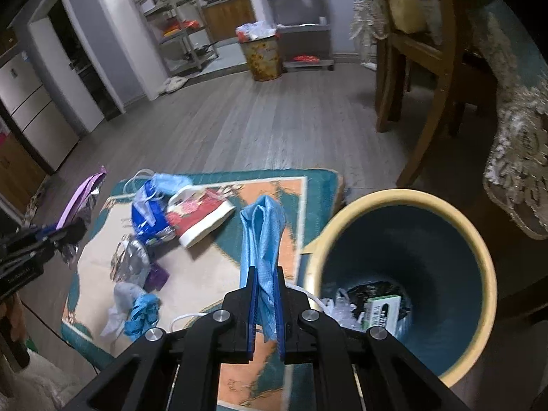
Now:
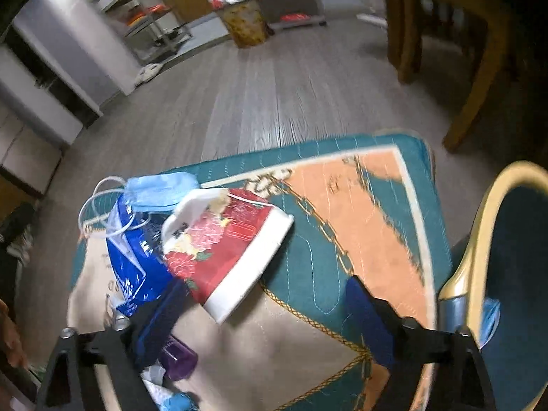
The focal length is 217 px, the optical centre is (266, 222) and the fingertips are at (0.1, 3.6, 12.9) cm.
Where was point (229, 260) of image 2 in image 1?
[196, 219]
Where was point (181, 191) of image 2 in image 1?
[182, 185]
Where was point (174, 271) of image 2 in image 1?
[170, 220]
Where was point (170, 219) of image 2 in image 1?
[174, 196]
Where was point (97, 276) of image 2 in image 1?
[111, 233]
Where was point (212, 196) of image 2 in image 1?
[197, 189]
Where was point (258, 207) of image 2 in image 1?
[218, 199]
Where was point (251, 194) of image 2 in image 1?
[217, 192]
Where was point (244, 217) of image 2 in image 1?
[210, 202]
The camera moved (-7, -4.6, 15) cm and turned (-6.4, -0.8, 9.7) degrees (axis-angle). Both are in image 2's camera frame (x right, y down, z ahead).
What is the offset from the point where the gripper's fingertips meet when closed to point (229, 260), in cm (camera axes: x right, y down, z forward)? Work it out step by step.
In image 1: (196, 219)
Lens distortion: small
Corrected for the turn = (196, 219) rotated by (6.4, 0.8, -9.7) degrees = (197, 206)
Disparity in y = 206 − 260 = -54 px
Pixels from centre = 206 − 222 = -16 px
Depth = (focal length × move down − pixels from centre × move ahead) ÷ disparity = (217 × (-4.6) − (-16) × 15) ÷ (-54) = (-998.2 − (-240)) ÷ (-54) = -758.2 ÷ (-54) = 14.0 cm
Right of the camera = (x − centre x) × depth ÷ focal length = (229 − 266) × 14.0 ÷ 217 = -2.4 cm
Down from the camera = (y − centre y) × depth ÷ focal length = (260 − 222) × 14.0 ÷ 217 = 2.5 cm
Offset = (right, down, depth) − fingertips = (-2.4, 2.5, 14.0) − (0.1, 3.6, 12.9) = (-2.5, -1.1, 1.1) cm
Between the fingers? maybe
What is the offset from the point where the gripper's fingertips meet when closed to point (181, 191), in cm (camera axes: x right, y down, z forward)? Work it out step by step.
In image 1: (182, 185)
Lens distortion: too large to triangulate
Depth ≈ 18.6 cm
Right of the camera ≈ -7.8 cm
Down from the camera ≈ -2.9 cm
Offset = (right, down, depth) − fingertips = (-7.8, -2.9, 18.6) − (0.1, 3.6, 12.9) = (-7.9, -6.5, 5.7) cm
Between the fingers? no
